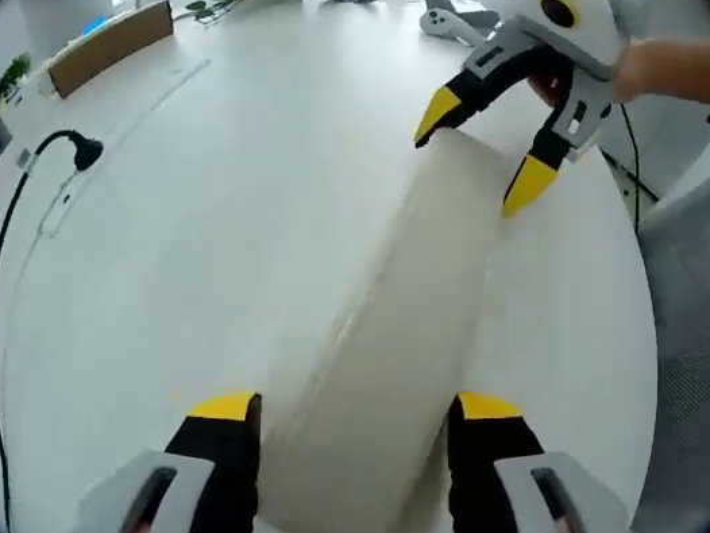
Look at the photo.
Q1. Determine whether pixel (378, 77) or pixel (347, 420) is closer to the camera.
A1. pixel (347, 420)

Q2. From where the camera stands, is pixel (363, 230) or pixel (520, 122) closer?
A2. pixel (363, 230)

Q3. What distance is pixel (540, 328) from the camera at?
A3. 15.5 cm

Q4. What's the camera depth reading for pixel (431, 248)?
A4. 12.8 cm

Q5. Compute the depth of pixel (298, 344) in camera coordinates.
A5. 14.0 cm

